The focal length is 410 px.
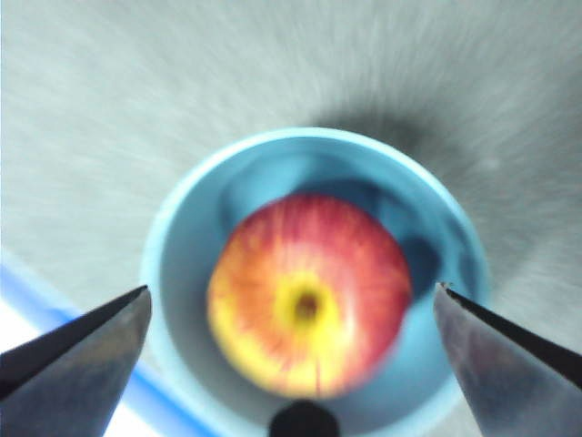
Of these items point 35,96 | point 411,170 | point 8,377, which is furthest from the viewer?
point 35,96

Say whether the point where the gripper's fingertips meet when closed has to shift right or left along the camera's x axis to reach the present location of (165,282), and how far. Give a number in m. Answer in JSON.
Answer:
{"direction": "left", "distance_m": 0.052}

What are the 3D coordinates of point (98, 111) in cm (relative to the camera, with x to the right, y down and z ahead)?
(-10.1, -5.4, 20.9)

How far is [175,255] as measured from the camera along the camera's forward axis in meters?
0.162

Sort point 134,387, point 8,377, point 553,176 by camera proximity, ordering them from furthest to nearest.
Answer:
point 134,387 → point 553,176 → point 8,377

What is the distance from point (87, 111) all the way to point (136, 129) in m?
0.028

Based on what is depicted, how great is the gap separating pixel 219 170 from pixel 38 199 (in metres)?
0.133

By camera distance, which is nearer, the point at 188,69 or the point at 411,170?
the point at 411,170

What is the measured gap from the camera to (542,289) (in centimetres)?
18.9

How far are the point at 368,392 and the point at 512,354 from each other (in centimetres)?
9.0

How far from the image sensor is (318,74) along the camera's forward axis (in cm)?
18.9

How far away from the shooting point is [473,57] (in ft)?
0.582

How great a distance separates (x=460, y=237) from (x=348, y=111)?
8.2 centimetres

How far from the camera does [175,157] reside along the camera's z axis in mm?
207

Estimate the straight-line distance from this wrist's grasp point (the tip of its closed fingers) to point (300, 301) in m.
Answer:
0.012

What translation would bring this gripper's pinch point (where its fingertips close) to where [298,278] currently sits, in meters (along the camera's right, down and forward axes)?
(0.000, -0.005, 0.007)

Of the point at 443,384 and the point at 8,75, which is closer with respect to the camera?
the point at 443,384

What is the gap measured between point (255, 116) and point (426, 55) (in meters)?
0.081

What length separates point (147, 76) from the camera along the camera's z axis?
20.1 cm

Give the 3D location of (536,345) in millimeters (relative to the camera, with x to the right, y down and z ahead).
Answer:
(55, 29, 95)

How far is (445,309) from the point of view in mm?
126

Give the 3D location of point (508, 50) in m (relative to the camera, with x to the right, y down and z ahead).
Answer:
(0.089, -0.071, 0.175)

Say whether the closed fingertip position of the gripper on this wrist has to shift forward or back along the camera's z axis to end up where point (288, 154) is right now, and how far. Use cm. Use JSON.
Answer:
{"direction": "forward", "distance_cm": 2.4}

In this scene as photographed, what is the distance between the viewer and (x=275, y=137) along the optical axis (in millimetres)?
138

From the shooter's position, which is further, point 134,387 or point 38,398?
point 134,387

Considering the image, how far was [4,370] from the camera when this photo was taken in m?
0.077

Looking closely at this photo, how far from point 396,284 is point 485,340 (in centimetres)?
4.3
